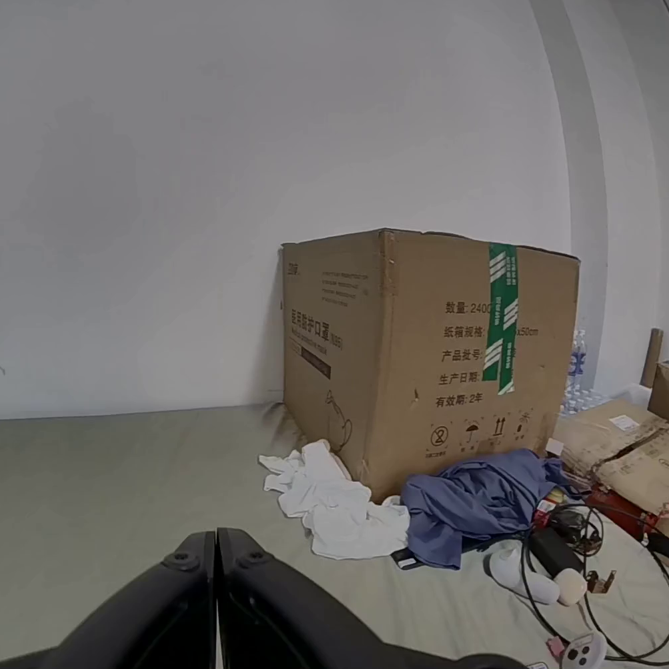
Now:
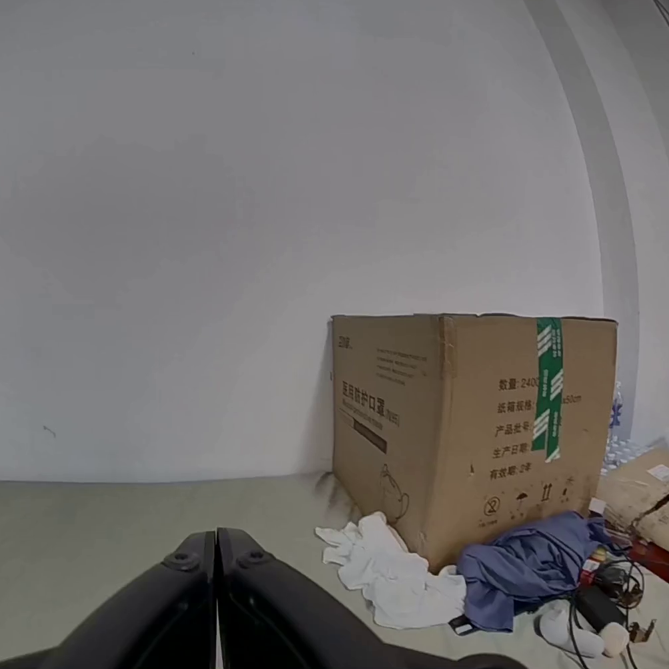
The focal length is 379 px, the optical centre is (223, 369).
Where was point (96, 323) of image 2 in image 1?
[41, 255]
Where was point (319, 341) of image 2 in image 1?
[269, 269]
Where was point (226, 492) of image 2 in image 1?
[173, 422]
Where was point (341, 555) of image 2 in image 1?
[283, 483]
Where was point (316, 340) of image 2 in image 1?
[264, 267]
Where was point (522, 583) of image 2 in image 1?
[471, 519]
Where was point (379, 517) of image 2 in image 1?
[323, 444]
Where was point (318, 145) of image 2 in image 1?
[272, 74]
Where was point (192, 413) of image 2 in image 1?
[139, 343]
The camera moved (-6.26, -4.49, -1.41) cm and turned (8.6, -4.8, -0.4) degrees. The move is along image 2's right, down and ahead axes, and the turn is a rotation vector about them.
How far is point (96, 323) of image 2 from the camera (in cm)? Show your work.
Same point in image 1: (41, 255)
Lens distortion: too large to triangulate
Depth by eye ≈ 111.8 cm
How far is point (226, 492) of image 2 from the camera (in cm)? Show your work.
Same point in image 1: (173, 422)
Lens distortion: small
With the camera's turn undone = (173, 422) rotated by (-8.6, 4.8, 0.4) degrees = (203, 481)
Shift in x = 203 - 226 = -23 px
Pixels from centre = 203 - 223 = -20 px
Depth = (focal length × move right - pixels from centre × move ahead) / shift = (379 × (-6.26) - (-20) × (-1.41)) / (-23) = (-2372.54 - 28.2) / (-23) = -2400.74 / (-23) = 104.4 cm
